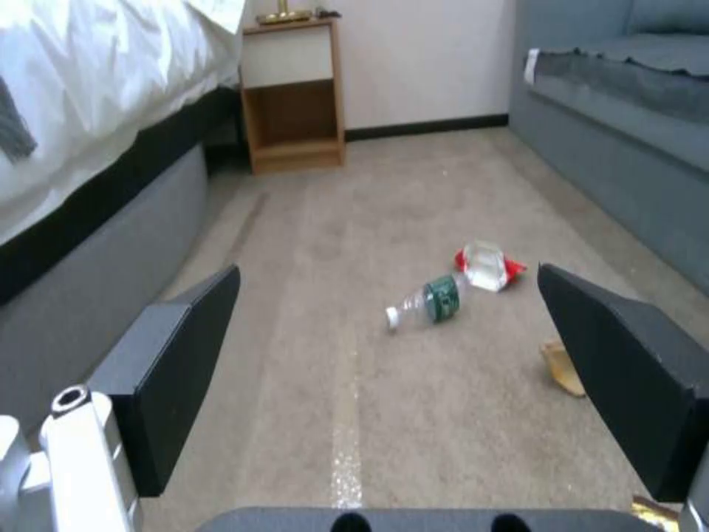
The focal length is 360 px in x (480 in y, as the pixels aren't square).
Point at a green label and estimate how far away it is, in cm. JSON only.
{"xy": [442, 296], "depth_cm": 72.1}
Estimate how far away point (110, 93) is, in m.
0.69
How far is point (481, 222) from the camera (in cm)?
106.7
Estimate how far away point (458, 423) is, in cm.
56.1
